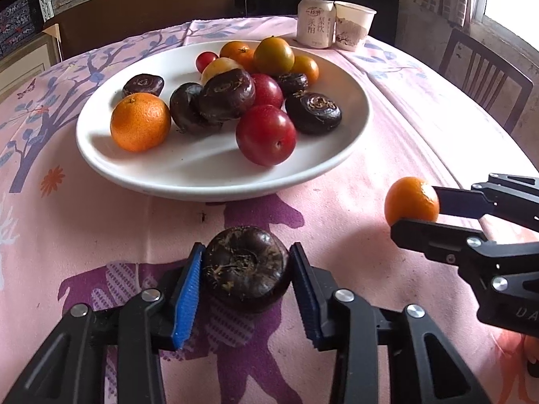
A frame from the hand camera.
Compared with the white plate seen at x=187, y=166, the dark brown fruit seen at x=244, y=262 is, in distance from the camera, closer.
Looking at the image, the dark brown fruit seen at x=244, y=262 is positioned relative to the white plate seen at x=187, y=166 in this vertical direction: down.
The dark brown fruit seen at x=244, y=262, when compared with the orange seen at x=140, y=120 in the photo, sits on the right.
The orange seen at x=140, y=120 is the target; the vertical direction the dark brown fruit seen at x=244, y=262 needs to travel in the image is up.
